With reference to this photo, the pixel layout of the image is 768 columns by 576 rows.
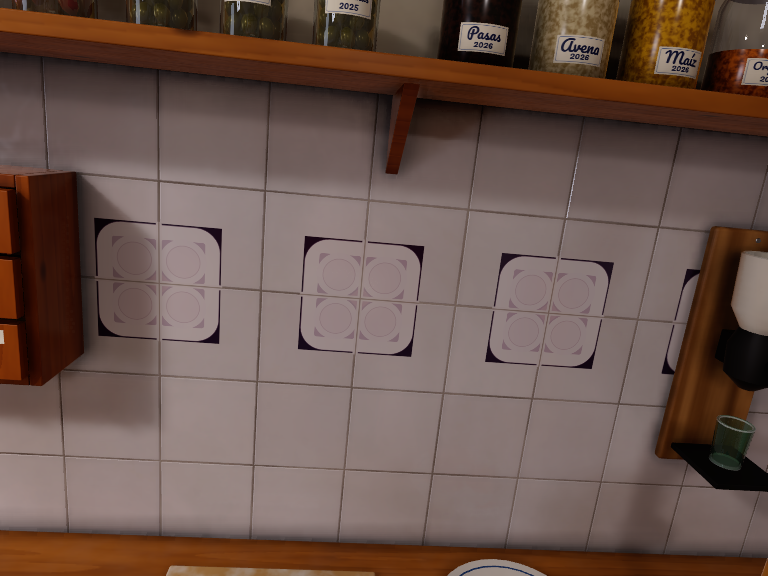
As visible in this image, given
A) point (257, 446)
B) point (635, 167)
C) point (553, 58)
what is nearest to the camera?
point (553, 58)

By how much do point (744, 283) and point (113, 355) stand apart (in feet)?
3.102

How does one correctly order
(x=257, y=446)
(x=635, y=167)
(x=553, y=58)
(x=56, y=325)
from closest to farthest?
(x=553, y=58)
(x=56, y=325)
(x=635, y=167)
(x=257, y=446)

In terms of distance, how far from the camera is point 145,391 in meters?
0.842

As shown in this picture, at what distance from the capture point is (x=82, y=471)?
2.856 ft

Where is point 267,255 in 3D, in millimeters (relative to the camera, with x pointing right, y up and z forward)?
(-174, 48, 800)

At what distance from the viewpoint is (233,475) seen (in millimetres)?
890

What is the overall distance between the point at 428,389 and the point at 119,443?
504 millimetres

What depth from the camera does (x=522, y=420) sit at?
0.899 m

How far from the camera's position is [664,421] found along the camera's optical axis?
90.6 cm

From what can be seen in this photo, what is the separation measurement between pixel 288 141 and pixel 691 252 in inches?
25.25

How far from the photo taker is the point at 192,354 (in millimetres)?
832

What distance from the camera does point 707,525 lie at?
0.980 metres

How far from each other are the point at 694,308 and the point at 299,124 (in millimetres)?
673

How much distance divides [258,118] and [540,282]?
19.12 inches

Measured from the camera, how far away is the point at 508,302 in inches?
33.21

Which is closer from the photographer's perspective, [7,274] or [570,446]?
[7,274]

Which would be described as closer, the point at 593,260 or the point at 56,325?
the point at 56,325

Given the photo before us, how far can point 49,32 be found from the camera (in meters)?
0.528

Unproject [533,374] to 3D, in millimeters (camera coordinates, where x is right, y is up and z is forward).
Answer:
(245, -142, 879)

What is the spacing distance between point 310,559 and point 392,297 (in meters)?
0.457

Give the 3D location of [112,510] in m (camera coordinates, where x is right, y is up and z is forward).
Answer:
(-0.451, -0.370, 0.892)
